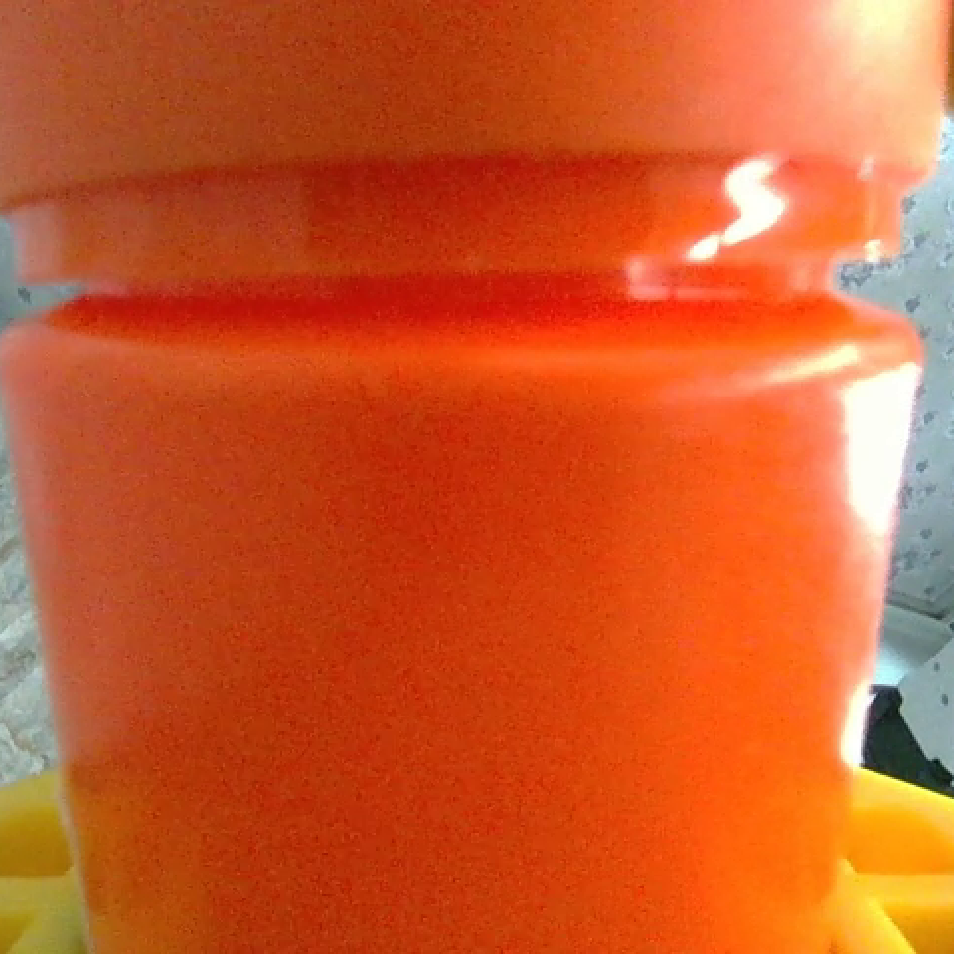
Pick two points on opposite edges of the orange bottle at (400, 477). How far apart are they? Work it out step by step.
True size ≈ 5.8 cm
Edge pixels: (18, 477), (897, 477)
Size in the image = 897 − 18 = 879 px
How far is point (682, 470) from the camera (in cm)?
4.5
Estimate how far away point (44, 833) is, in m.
0.07
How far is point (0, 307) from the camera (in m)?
0.68
